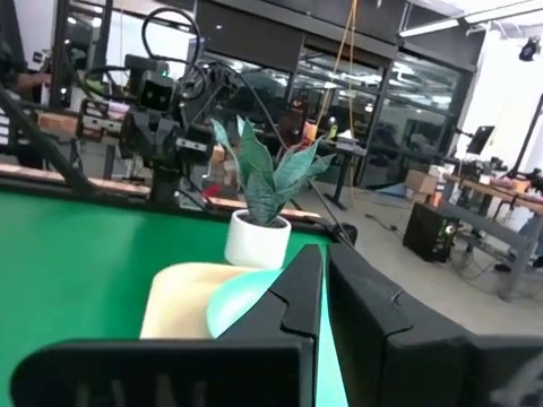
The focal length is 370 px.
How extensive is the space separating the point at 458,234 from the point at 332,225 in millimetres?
3261

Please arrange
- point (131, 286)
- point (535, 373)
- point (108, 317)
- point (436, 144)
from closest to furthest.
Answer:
1. point (535, 373)
2. point (108, 317)
3. point (131, 286)
4. point (436, 144)

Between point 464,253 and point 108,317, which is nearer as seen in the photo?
point 108,317

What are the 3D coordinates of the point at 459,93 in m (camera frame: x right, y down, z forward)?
(2.856, -1.673, 5.362)

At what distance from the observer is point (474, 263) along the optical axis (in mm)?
3621

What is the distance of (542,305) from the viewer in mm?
2984

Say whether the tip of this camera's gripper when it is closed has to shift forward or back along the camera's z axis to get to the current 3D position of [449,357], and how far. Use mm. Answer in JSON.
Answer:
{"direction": "back", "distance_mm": 71}

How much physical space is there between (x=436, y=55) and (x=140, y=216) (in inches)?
220.02

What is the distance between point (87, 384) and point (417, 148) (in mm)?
5955

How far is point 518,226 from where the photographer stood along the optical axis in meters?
2.997

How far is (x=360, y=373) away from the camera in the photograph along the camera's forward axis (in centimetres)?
7.1

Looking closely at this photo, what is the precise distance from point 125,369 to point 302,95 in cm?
511.8

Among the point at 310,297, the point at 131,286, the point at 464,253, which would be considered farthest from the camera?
the point at 464,253

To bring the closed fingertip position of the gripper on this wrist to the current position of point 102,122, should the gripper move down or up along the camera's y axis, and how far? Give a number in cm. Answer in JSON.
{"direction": "up", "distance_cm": 12.9}

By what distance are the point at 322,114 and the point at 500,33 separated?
290.4 centimetres

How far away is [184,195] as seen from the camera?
775 mm

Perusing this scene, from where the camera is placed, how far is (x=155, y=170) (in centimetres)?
72.3

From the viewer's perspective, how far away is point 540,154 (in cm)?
375.9

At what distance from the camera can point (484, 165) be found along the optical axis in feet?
11.629

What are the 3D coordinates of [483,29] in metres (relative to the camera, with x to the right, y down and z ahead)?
(3.114, -2.551, 5.143)

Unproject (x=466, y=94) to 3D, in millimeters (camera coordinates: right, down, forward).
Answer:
(2979, -1667, 5390)

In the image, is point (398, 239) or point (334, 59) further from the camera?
point (334, 59)

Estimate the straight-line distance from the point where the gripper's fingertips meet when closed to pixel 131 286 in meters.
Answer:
0.414

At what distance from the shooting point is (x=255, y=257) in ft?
1.902

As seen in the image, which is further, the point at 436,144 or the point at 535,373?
the point at 436,144

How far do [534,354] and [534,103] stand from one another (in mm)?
4717

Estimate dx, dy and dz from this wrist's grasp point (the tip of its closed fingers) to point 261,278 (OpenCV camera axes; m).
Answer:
(-0.030, 0.081, 0.381)
